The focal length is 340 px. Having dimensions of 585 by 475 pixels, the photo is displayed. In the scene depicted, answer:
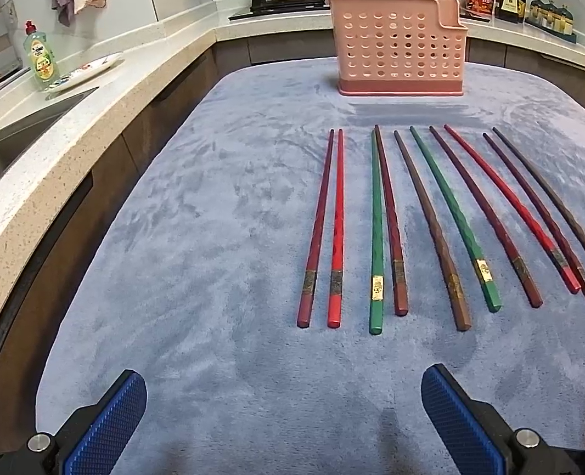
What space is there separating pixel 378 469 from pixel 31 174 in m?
0.38

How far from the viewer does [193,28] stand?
0.79 m

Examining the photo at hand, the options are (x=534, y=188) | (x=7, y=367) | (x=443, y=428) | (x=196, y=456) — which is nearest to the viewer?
(x=443, y=428)

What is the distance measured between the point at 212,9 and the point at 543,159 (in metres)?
1.28

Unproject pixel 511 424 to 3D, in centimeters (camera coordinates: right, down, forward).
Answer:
(11.9, 9.6, 13.1)

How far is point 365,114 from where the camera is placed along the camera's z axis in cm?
38.6

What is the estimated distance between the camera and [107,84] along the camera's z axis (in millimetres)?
467

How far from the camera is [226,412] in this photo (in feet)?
0.53

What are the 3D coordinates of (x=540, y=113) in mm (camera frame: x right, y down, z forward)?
(366, -193, 376)

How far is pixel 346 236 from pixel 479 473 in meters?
0.19

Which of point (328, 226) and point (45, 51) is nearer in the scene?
point (328, 226)

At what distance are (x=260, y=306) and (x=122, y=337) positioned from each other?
100 mm

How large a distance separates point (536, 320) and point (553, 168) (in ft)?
0.69

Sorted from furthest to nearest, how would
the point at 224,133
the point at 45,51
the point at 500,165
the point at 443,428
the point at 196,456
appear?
the point at 45,51 → the point at 224,133 → the point at 500,165 → the point at 196,456 → the point at 443,428

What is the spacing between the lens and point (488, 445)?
61 millimetres

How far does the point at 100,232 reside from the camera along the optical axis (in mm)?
366

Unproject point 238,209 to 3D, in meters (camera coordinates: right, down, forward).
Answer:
(-0.045, -0.024, 0.282)

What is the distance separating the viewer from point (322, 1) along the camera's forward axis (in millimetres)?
856

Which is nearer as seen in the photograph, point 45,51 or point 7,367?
point 7,367

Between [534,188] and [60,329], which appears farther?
[534,188]

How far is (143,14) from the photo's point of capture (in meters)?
0.69

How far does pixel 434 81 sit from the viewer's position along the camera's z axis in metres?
0.41

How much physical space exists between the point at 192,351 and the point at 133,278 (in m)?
0.09
